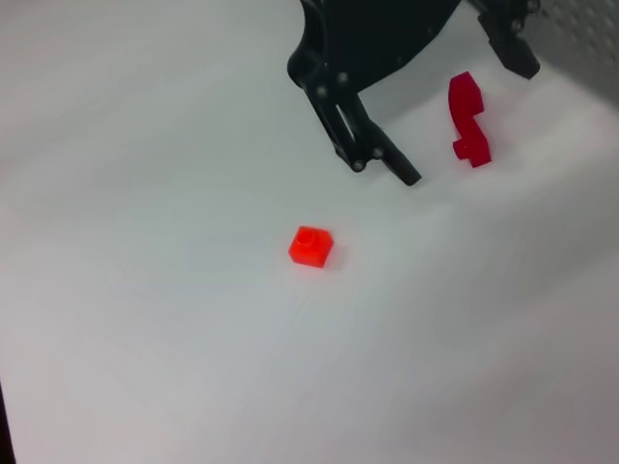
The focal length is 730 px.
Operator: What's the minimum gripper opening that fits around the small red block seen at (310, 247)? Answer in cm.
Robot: roughly 1.8 cm
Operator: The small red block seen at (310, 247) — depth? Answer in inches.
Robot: roughly 13.5 in
